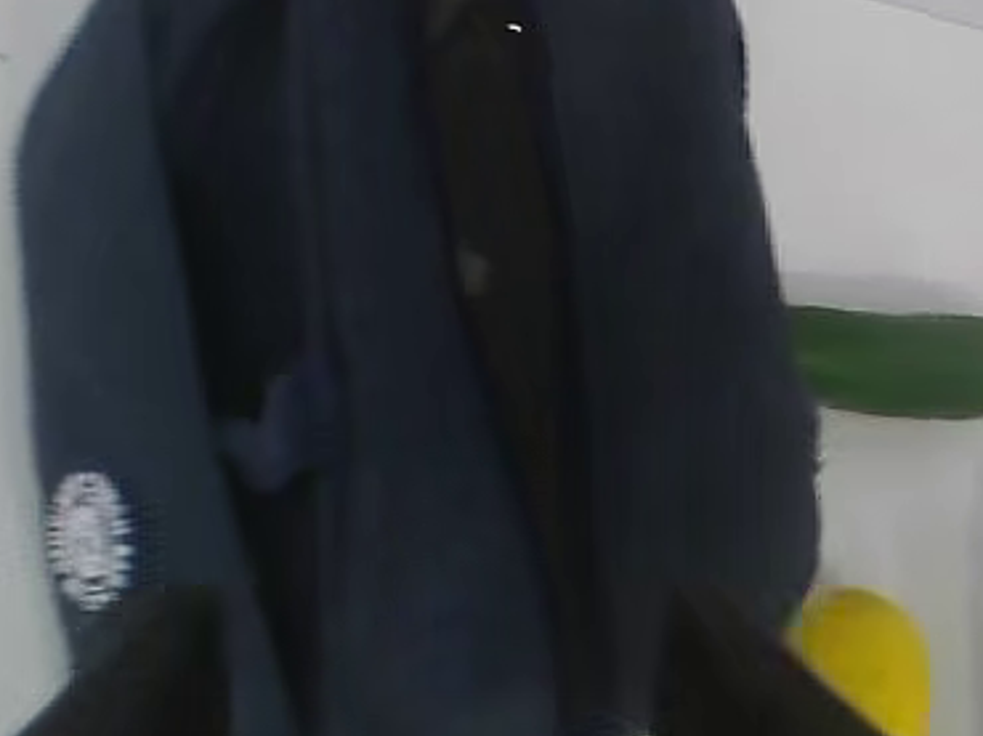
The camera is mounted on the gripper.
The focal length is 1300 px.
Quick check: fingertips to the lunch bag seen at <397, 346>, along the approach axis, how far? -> roughly 133 mm
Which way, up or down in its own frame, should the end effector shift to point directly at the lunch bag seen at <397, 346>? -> down
